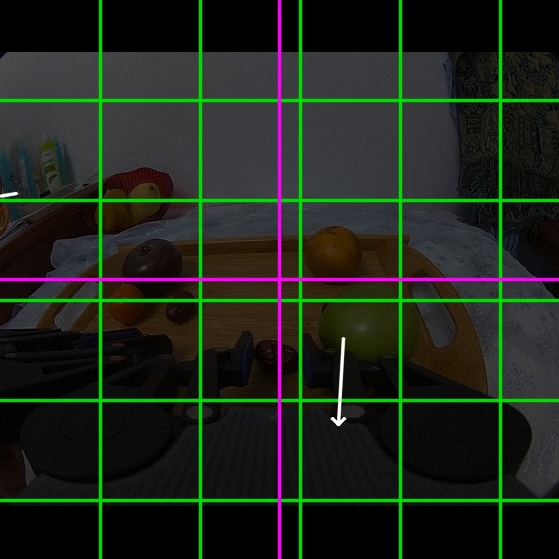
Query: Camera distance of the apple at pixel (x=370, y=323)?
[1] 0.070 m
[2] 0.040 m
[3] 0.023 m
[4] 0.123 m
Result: [4]
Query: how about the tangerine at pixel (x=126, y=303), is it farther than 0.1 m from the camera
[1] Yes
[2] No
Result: [1]
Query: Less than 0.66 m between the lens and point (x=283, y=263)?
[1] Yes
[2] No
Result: [1]
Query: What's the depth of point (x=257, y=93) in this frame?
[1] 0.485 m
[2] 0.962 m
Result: [1]
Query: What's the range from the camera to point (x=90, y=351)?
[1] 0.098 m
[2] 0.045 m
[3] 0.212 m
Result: [1]
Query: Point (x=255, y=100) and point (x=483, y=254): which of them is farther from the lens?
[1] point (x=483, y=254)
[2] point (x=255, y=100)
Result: [2]
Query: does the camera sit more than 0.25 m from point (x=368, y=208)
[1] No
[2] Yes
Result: [2]
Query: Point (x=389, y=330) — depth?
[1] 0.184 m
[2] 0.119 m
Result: [2]
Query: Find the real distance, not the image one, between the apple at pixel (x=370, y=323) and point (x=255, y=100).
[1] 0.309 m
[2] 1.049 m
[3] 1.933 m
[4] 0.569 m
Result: [4]
